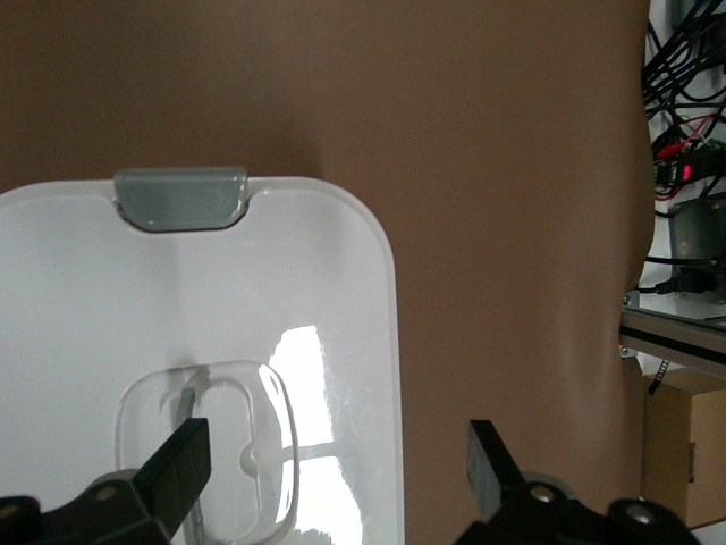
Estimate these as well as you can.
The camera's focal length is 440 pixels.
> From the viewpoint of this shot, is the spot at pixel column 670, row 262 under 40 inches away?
yes
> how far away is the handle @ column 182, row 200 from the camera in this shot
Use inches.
about 8.8 inches
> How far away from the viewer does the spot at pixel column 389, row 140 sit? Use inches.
about 16.2 inches
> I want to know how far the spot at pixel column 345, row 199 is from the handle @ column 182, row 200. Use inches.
about 3.5 inches
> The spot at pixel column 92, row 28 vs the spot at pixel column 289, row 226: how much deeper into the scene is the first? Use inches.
about 3.6 inches
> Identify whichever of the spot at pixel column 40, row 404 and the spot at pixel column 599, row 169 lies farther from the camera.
the spot at pixel column 599, row 169
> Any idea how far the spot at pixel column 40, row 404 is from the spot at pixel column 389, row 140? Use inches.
about 13.0 inches
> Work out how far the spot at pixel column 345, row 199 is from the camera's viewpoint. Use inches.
about 10.0 inches
